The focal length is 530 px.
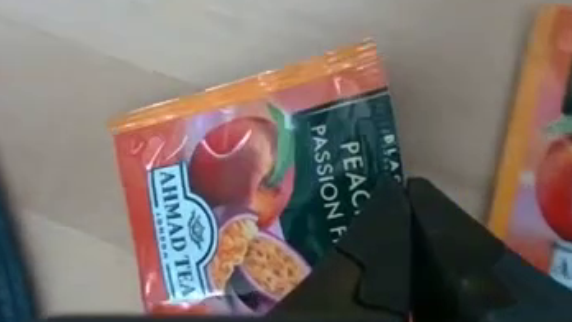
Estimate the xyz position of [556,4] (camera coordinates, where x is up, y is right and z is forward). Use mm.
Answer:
(34, 58, 105)

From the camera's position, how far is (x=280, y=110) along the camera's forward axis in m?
0.122

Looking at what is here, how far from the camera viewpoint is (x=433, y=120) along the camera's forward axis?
11.5 cm

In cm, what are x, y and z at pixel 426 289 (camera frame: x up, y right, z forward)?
(-2.0, 2.2, 8.3)

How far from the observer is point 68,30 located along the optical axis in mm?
138

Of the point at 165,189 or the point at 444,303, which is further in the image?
the point at 165,189

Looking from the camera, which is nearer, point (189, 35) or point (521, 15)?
point (521, 15)

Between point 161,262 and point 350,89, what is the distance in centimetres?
6.1

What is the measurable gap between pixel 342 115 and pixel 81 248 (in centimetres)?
7.6

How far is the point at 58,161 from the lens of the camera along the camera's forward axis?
5.64 inches

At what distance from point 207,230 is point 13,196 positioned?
57mm

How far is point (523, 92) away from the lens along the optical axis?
0.359ft

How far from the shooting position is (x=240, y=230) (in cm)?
12.7

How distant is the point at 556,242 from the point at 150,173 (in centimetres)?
9.5

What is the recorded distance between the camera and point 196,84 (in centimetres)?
12.9

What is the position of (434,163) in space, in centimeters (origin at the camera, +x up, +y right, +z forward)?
(-0.1, 3.3, 11.6)

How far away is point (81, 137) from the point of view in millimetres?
140

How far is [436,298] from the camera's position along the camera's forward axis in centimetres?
7.7

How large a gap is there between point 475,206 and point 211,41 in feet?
0.235

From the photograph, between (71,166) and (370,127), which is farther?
(71,166)

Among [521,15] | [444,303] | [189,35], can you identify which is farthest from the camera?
[189,35]

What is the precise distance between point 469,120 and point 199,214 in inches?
2.58

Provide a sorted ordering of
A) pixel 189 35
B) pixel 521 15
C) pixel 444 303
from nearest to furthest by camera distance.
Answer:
pixel 444 303
pixel 521 15
pixel 189 35
